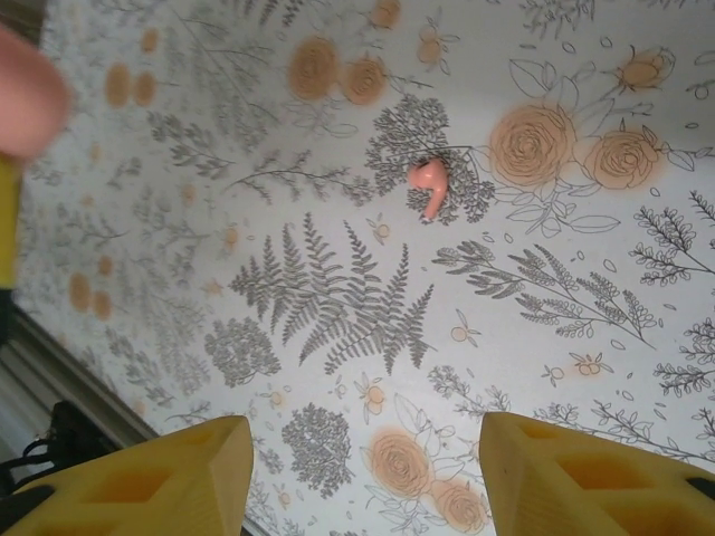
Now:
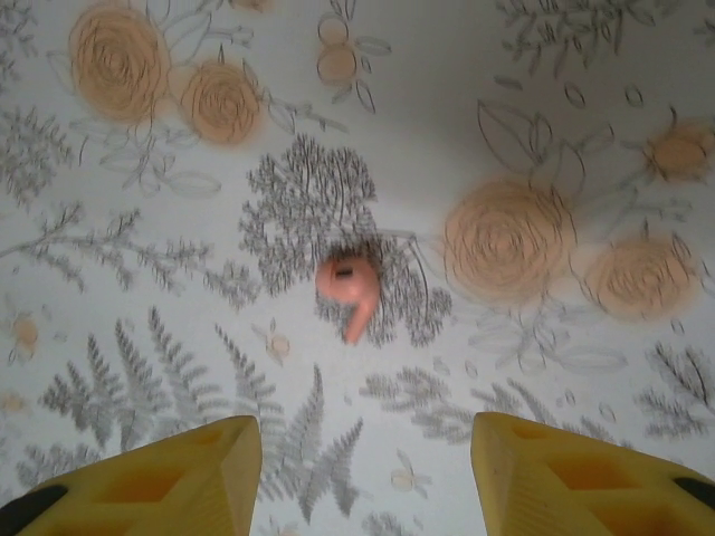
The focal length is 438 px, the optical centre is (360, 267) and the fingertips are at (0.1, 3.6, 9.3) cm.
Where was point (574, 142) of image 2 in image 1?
[570, 75]
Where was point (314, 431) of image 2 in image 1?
[400, 294]
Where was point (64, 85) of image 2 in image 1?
[282, 83]
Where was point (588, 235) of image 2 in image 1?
[583, 132]
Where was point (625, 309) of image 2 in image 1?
[614, 182]
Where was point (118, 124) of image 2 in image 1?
[307, 101]
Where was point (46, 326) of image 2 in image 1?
[243, 231]
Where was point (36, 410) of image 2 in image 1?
[226, 292]
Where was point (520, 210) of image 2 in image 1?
[537, 122]
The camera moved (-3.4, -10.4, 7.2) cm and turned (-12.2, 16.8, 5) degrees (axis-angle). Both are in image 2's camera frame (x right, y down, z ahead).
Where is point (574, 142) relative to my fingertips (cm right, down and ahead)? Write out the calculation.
Same point in image 1: (570, 75)
Lens distortion: small
With the camera's turn undone = (570, 75) rotated by (12.2, -16.8, -5) degrees = (422, -39)
Shift in y = -39 - 142 = -181 px
Pixels from centre = -39 - 267 = -306 px
Depth = (focal length * move down - pixels from centre * move ahead) / shift = (438 * (-10.4) - (-306) * 7.2) / (-181) = (-4555.2 - (-2203.2)) / (-181) = -2352 / (-181) = 13.0 cm
Right of the camera = (x - centre x) * depth / focal length = (574 - 360) * 13.0 / 438 = 6.4 cm
Down from the camera = (y - centre y) * depth / focal length = (142 - 267) * 13.0 / 438 = -3.7 cm
Offset = (right, down, depth) - fingertips = (6.4, -3.7, 13.0) - (0.1, 3.6, 9.3) = (6.3, -7.3, 3.7) cm
Between the fingers? no
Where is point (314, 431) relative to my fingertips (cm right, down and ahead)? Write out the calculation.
Same point in image 1: (400, 294)
Lens distortion: small
With the camera's turn undone = (400, 294) rotated by (12.2, -16.8, -5) degrees = (268, 201)
Shift in y = 201 - 431 = -230 px
Pixels from centre = 201 - 267 = -66 px
Depth = (focal length * move down - pixels from centre * move ahead) / shift = (438 * (-10.4) - (-66) * 7.2) / (-230) = (-4555.2 - (-475.2)) / (-230) = -4080 / (-230) = 17.7 cm
Right of the camera = (x - centre x) * depth / focal length = (314 - 360) * 17.7 / 438 = -1.9 cm
Down from the camera = (y - centre y) * depth / focal length = (431 - 267) * 17.7 / 438 = 6.6 cm
Offset = (right, down, depth) - fingertips = (-1.9, 6.6, 17.7) - (0.1, 3.6, 9.3) = (-2.0, 3.0, 8.4) cm
Between the fingers? no
